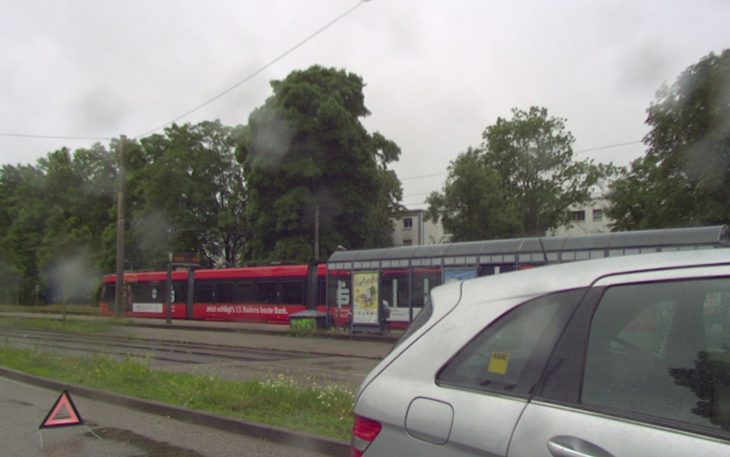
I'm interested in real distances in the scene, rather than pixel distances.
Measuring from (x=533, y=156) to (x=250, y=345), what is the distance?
5114 cm

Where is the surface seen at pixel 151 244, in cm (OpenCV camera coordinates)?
(-1879, 144, 5517)

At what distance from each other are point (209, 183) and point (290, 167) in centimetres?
1500

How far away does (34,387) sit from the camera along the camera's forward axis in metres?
9.86

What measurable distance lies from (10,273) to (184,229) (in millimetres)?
16260

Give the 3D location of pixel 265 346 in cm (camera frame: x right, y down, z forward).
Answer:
(-336, 385, 2085)

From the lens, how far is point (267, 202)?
1847 inches

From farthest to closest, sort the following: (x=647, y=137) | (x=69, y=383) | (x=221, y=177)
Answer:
(x=221, y=177) > (x=647, y=137) > (x=69, y=383)

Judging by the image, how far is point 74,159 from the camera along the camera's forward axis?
76.2 m

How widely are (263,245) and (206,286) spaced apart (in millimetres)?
11434

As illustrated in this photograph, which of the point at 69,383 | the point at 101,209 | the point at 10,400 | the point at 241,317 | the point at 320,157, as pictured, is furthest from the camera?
the point at 101,209

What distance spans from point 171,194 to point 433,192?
75.8 ft

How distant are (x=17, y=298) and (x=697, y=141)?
71.4 metres

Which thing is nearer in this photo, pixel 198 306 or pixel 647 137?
pixel 198 306

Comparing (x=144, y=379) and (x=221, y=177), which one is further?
(x=221, y=177)

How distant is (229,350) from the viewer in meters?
20.4

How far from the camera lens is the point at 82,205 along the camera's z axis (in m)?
67.6

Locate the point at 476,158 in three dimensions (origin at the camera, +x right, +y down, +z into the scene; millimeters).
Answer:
(9575, -5854, 54447)

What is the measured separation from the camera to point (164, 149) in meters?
62.1

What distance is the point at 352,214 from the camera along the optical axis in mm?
47613

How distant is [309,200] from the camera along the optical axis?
45.7m

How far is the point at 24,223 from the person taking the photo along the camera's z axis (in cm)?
7106

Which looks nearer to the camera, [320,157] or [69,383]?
[69,383]
